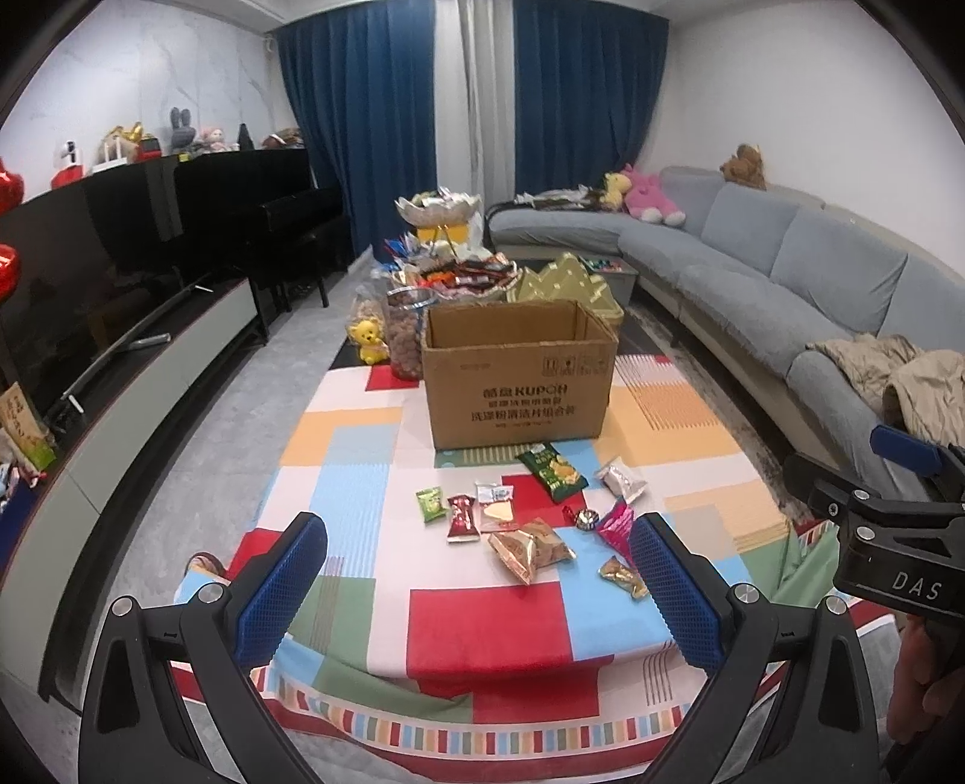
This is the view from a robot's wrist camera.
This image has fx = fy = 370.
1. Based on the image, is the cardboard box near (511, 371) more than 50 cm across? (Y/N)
N.
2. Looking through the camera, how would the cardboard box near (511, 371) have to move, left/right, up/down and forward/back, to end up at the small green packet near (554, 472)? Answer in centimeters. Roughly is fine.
6 cm to the right; 12 cm down; 2 cm forward.
